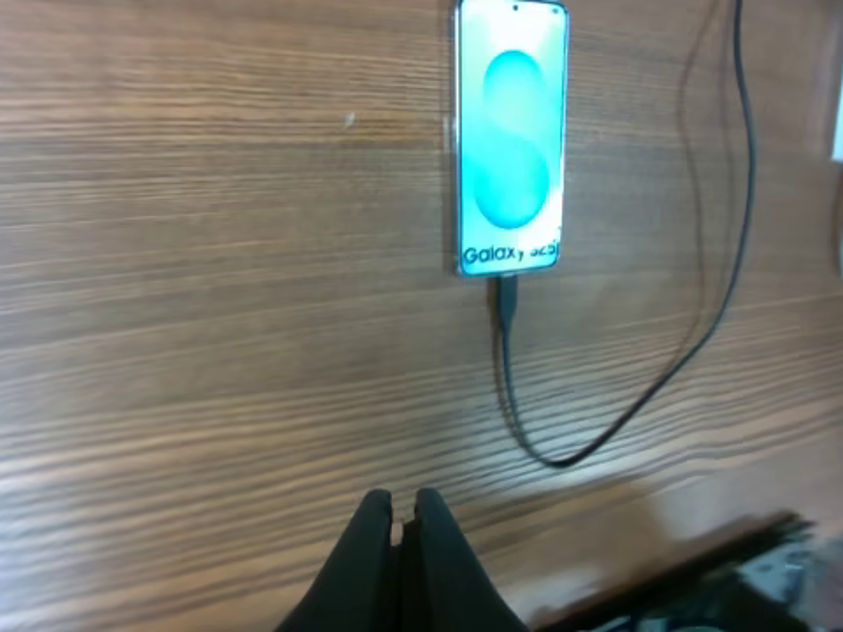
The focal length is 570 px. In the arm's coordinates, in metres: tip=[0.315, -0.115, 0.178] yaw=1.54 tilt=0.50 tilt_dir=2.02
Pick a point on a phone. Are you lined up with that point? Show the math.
Phone: pixel (508, 34)
Spot straight below the gripper: (220, 300)
Gap right in the image: about 0.151 m
Gap up in the image: about 0.131 m
Image right, in the arm's axes = (cos(yaw), sin(yaw)) = (cos(1.54), sin(1.54)) = (0.031, 1.000)
Image up, in the arm's axes = (-sin(yaw), cos(yaw)) = (-1.000, 0.031)
Move = gap right * image right + gap up * image up = 0.151 * (0.031, 1.000) + 0.131 * (-1.000, 0.031) = (-0.126, 0.155) m
New position = tip + move = (0.315, -0.115) + (-0.126, 0.155) = (0.189, 0.040) m
Distance to move = sqrt((-0.126)^2 + 0.155^2) = 0.200 m
Lined up (within 0.02 m)? 0.200 >= 0.02, so no
